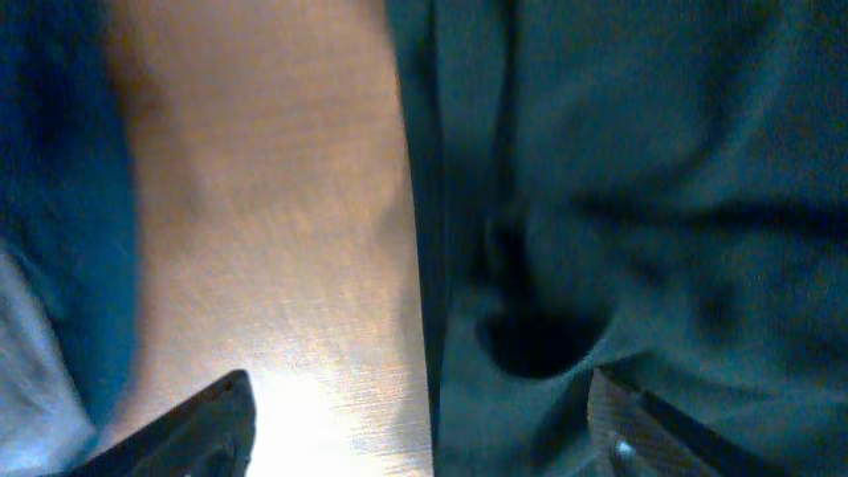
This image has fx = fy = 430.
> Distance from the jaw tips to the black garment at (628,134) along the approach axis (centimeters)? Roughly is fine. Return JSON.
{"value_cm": 11}
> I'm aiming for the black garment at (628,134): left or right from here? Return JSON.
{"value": "right"}
